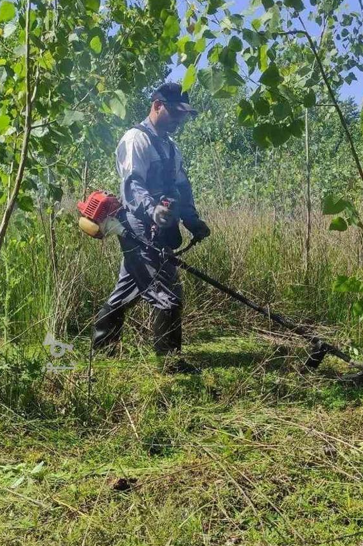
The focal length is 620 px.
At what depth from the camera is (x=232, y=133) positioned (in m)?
9.37

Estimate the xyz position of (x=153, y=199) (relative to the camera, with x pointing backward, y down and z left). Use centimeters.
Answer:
(-392, -47, 18)

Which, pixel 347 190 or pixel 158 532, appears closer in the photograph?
pixel 158 532

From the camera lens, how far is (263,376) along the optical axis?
11.8 ft

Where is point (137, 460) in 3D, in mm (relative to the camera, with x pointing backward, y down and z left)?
(-2805, 847, 197)

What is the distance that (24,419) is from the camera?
302 centimetres

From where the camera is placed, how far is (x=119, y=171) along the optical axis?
4.11m

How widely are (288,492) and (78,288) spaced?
283 cm

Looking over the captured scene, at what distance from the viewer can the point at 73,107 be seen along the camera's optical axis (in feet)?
9.80

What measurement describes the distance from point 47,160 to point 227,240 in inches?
80.6

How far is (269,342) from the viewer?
4782mm

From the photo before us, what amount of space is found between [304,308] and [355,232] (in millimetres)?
824

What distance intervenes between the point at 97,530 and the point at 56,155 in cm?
270

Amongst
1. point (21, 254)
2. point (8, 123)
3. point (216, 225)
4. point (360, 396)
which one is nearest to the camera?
point (8, 123)

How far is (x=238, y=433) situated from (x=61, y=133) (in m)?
1.69

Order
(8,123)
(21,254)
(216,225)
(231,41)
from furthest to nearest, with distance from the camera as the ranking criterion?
(216,225), (21,254), (8,123), (231,41)

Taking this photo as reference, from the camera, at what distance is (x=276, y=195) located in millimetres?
6841

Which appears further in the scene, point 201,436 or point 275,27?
point 201,436

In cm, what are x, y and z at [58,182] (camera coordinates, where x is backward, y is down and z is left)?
(-524, -77, 105)

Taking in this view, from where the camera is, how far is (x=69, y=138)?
296 centimetres

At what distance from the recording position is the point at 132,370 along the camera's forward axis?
353cm

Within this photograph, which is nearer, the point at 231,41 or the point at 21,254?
the point at 231,41

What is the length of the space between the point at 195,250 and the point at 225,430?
9.72 feet
